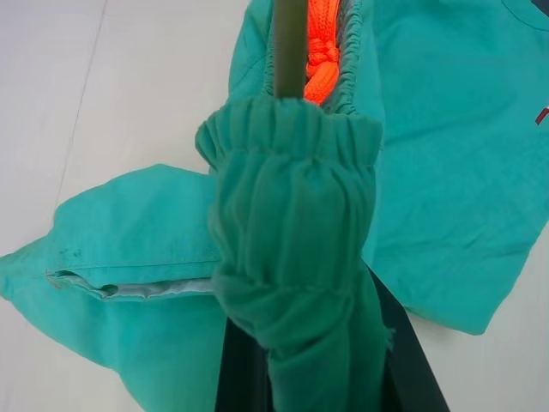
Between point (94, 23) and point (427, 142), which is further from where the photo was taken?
point (94, 23)

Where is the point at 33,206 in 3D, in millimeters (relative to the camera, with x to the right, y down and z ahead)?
(-186, -1, 257)

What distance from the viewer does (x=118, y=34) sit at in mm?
305

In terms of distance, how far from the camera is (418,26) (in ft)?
0.68

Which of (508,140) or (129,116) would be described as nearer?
(508,140)

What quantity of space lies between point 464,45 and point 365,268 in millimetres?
207

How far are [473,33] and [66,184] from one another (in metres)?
0.30

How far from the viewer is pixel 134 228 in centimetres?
11.7

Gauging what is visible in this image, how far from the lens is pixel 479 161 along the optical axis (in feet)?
0.63

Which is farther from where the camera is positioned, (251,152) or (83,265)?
(83,265)

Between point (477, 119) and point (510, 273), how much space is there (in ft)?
0.29

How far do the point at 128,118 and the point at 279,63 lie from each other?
23.9cm

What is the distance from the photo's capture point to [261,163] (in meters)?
0.06

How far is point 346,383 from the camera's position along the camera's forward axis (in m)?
0.06

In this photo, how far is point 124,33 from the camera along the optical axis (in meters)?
0.30

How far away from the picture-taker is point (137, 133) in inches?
10.36

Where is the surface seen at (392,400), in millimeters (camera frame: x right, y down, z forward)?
(20, 32, 56)

